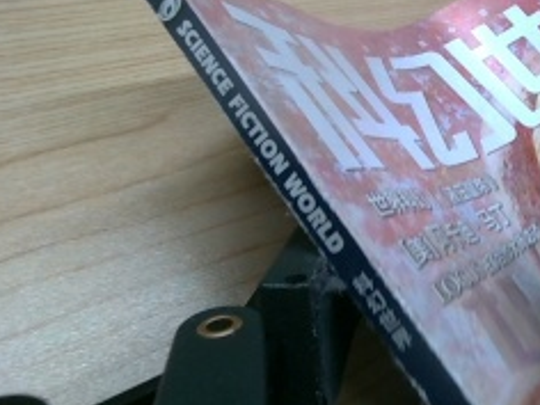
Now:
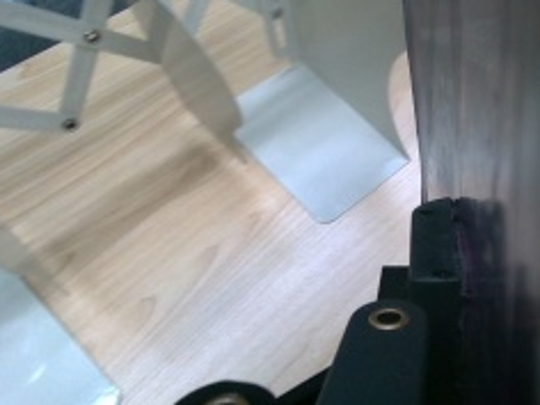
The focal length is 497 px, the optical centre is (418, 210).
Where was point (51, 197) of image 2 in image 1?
out of view
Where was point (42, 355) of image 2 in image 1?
out of view
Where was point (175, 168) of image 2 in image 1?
out of view
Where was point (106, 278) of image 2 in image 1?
out of view
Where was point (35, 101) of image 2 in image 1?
out of view
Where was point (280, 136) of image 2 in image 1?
out of view
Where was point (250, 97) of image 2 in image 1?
out of view
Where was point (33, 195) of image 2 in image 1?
out of view
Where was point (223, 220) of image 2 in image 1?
out of view
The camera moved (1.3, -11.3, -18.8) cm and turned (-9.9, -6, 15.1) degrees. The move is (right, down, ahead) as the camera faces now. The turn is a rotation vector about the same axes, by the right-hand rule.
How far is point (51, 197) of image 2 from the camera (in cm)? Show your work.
Match in image 1: out of view, so can't triangulate
Estimated depth ≈ 34.0 cm
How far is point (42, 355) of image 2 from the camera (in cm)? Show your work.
Match in image 1: out of view, so can't triangulate
Estimated depth ≈ 29.1 cm
